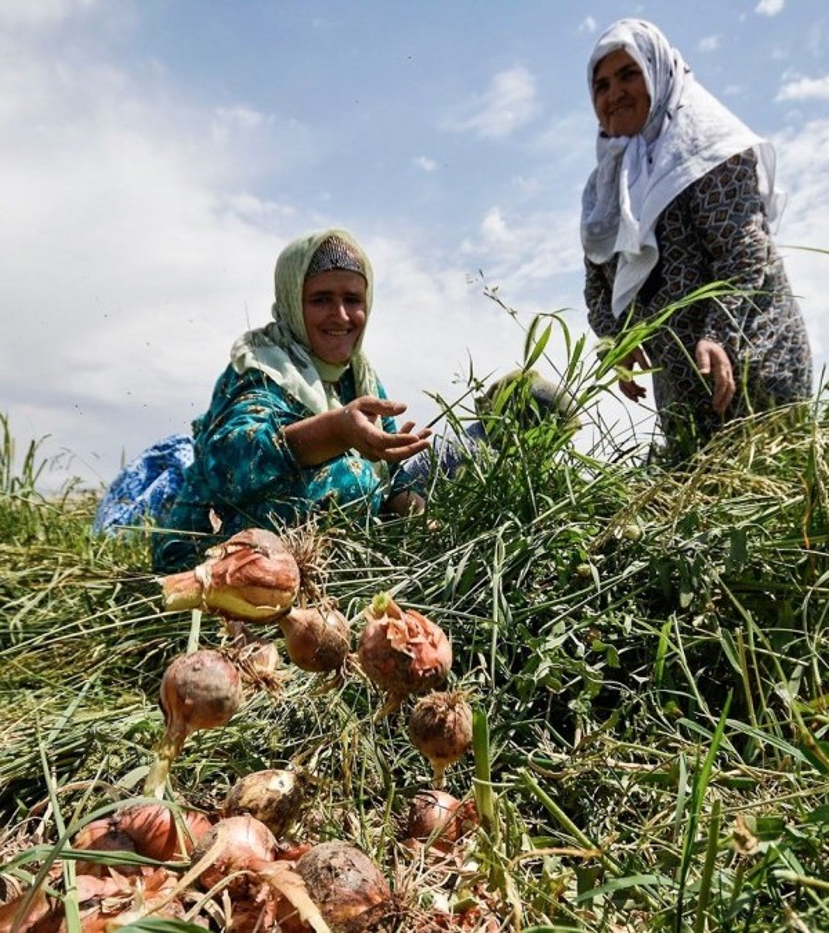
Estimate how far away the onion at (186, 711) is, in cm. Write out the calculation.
Edges: (186, 653), (162, 797)
Actual size ≈ 11.4 cm
Apparent size = √((186 − 162)² + (797 − 653)²) = 146 px
Focal length ≈ 810 px
Depth = focal length × actual size / apparent size = 810 × 11.4 / 146 = 63.2 cm
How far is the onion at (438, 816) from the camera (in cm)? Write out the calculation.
Edges: (407, 820), (478, 820)
Actual size ≈ 6.1 cm
Apparent size = 478 − 407 = 71 px
Depth = focal length × actual size / apparent size = 810 × 6.1 / 71 = 69.6 cm
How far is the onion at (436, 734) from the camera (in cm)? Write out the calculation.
Edges: (440, 692), (440, 788)
Actual size ≈ 8.3 cm
Apparent size = 788 − 692 = 96 px
Depth = focal length × actual size / apparent size = 810 × 8.3 / 96 = 70.0 cm
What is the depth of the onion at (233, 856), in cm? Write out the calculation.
Edges: (261, 822), (201, 888)
Actual size ≈ 6.0 cm
Apparent size = √((261 − 201)² + (888 − 822)²) = 89 px
Depth = focal length × actual size / apparent size = 810 × 6.0 / 89 = 54.6 cm
